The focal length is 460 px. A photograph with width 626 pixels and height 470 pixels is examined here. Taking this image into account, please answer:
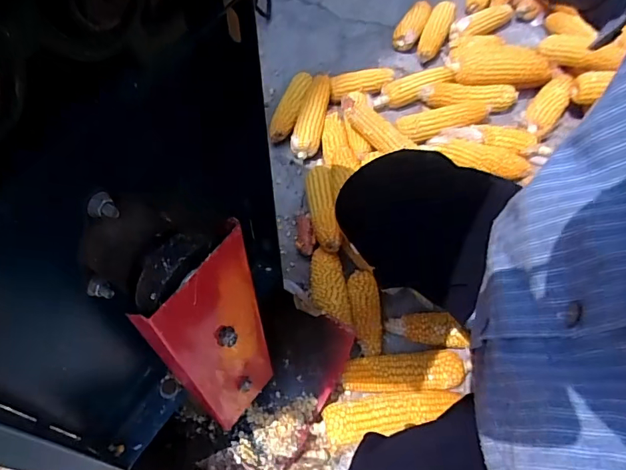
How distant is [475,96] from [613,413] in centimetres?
93.8

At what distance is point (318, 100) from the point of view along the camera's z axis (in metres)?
1.004

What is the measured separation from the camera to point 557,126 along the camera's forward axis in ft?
3.445

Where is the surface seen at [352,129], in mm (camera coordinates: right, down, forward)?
(77, -215, 971)

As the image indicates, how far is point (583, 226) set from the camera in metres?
0.257

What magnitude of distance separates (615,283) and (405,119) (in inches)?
31.42

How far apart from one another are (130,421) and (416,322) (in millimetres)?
446

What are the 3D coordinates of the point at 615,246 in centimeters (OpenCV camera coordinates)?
(14.4, 0.6, 23.6)

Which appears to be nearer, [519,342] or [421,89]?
[519,342]

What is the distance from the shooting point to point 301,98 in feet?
3.369

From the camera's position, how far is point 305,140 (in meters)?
0.959

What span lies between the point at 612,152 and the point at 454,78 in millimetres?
853

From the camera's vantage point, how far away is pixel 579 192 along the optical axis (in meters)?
0.273

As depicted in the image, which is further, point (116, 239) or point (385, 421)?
point (385, 421)

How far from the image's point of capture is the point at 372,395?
26.75 inches

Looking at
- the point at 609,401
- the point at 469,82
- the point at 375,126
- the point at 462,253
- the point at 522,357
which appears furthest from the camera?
the point at 469,82

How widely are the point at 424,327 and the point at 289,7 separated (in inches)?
40.67

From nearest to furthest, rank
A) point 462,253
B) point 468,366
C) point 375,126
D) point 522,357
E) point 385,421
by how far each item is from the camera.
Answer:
point 522,357 < point 462,253 < point 385,421 < point 468,366 < point 375,126

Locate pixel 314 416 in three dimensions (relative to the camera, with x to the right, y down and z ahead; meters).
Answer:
(-0.001, 0.261, 0.648)

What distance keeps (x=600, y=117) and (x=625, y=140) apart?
0.018 metres

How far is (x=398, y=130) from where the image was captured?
94.3cm

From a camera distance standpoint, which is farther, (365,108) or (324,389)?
(365,108)

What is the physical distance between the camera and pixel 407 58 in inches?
47.57
